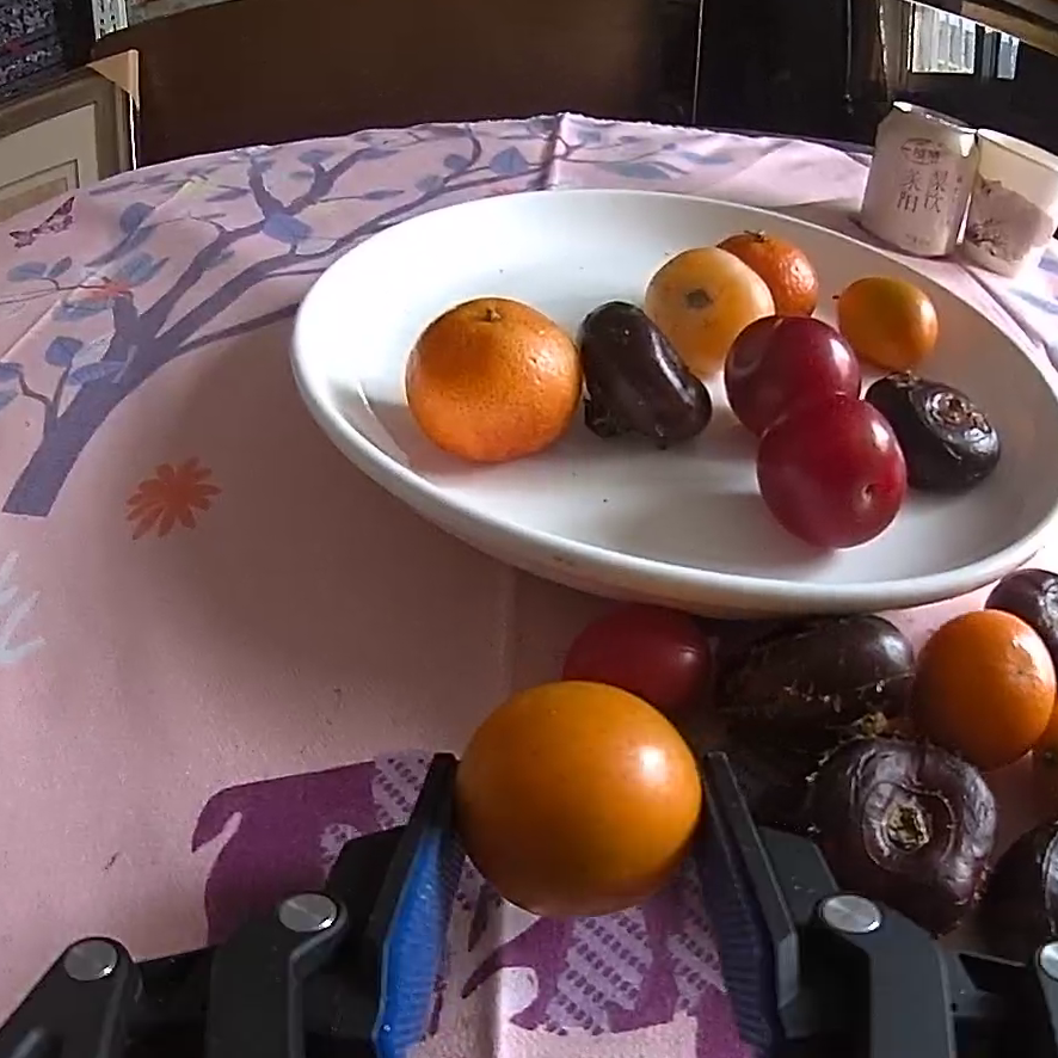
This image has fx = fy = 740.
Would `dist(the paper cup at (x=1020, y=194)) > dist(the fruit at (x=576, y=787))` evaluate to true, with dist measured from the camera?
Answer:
yes
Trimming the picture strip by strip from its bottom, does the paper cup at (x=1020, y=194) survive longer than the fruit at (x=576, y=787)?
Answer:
yes
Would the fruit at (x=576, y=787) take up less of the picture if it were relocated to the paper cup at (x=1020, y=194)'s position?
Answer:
yes
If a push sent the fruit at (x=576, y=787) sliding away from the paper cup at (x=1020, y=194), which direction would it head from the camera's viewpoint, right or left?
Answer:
left
